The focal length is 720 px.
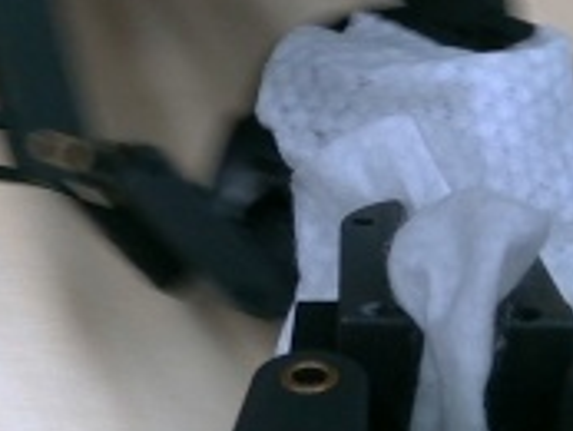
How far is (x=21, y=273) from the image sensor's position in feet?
0.483

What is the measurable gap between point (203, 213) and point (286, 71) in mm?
27

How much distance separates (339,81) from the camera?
0.093 metres

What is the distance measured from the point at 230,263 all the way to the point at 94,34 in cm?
8.8

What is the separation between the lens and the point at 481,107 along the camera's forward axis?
0.085 metres

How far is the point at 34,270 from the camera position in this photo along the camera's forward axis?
0.485ft

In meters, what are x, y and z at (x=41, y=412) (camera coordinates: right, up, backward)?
(-0.044, -0.036, -0.135)

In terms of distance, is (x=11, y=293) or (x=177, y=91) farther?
(x=177, y=91)

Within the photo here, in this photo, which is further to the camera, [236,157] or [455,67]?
[236,157]

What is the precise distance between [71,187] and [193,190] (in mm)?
17

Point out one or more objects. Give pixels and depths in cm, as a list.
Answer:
- white wipe [448, 144]: 8.7 cm

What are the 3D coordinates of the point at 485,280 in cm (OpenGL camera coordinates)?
(2.1, -0.7, -7.4)

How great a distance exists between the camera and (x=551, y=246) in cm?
8.4

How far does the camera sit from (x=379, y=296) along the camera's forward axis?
7.4 centimetres

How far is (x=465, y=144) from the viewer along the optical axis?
0.086 meters

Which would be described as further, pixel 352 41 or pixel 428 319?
pixel 352 41

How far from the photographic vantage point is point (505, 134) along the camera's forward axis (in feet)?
0.279

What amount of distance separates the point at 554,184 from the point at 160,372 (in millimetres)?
85
